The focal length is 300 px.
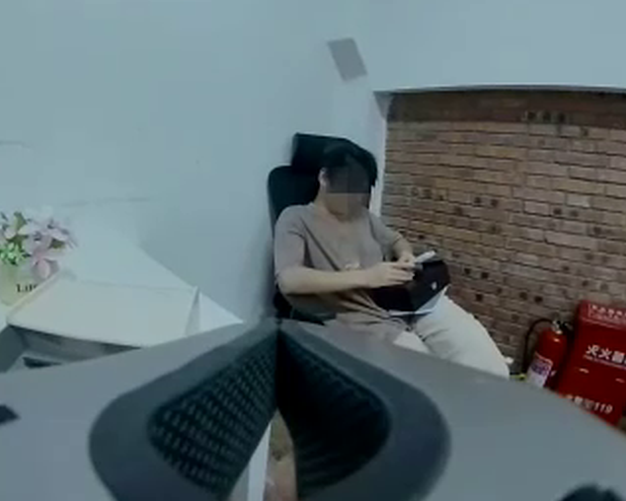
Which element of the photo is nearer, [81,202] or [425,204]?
[81,202]

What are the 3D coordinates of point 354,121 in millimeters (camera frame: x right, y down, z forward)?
(228, -660, 1444)

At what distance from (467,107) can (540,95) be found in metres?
0.351

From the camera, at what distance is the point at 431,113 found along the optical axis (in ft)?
4.583

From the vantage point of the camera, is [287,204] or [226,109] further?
[287,204]

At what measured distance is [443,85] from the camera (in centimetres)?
118.3

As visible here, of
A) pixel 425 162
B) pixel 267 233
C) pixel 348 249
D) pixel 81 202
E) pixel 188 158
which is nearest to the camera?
pixel 81 202

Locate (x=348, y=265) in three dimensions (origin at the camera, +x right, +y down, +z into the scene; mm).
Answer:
(127, 54, 1087)

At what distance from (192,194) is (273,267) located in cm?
55.1

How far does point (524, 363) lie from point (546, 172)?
911 mm

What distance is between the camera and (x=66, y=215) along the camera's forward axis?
24.20 inches

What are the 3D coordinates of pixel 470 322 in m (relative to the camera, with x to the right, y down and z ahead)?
(0.416, 0.202, 0.773)

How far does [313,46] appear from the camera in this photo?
1.183m

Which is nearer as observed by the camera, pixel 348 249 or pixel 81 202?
pixel 81 202

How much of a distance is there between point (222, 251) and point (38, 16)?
0.932 meters

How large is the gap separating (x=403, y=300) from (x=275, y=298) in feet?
1.756

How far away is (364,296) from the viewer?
3.358 feet

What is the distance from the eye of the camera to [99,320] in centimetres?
34.5

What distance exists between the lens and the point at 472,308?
4.960ft

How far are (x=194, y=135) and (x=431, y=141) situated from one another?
118.1cm

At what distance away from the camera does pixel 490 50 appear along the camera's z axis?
101.6 cm

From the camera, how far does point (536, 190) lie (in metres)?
1.208

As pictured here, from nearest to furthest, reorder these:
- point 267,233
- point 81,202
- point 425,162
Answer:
point 81,202
point 267,233
point 425,162
